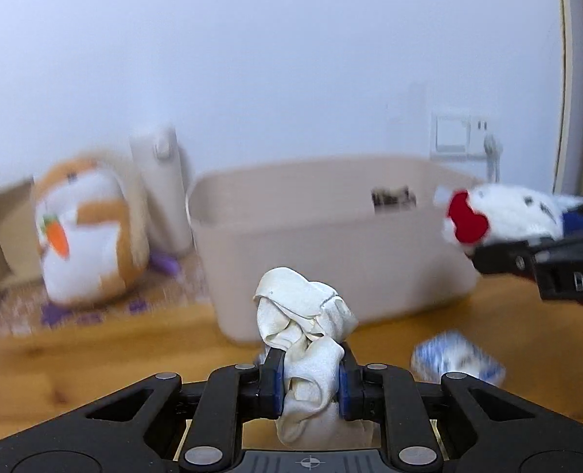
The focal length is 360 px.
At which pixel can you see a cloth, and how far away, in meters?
[305,329], 0.135 meters

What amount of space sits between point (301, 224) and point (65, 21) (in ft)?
1.580

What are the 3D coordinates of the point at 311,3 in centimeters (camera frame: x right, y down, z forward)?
(2.5, -35.5, 46.7)

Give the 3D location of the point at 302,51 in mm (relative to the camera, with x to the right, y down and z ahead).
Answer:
(14, -278, 495)

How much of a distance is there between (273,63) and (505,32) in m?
0.471

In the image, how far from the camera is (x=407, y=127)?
0.578 m

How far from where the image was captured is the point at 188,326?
13.66 inches

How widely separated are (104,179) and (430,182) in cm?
39.9

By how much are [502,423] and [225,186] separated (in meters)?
0.406

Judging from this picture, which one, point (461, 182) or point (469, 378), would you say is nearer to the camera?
point (469, 378)

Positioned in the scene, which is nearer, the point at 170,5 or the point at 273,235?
the point at 273,235

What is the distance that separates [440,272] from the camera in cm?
31.7

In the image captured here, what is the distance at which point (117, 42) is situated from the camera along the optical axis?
42.4 centimetres

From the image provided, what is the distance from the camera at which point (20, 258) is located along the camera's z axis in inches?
18.03

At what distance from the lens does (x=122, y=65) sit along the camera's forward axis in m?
0.439

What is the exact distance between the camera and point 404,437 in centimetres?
6.2

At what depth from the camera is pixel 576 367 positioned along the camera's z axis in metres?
0.233

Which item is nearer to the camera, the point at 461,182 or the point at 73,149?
the point at 461,182
